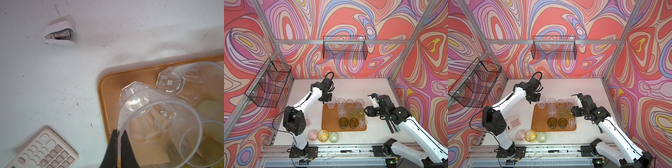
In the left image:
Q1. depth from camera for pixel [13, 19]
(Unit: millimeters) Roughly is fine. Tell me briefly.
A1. About 214 millimetres.

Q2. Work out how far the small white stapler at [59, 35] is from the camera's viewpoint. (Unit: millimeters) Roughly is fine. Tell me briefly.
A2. 194 millimetres.

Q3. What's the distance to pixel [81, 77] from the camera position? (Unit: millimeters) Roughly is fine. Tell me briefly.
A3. Approximately 228 millimetres.

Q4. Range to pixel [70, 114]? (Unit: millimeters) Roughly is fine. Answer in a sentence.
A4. Pixel [70, 114] sits about 250 millimetres away.

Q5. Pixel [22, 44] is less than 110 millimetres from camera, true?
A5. Nope

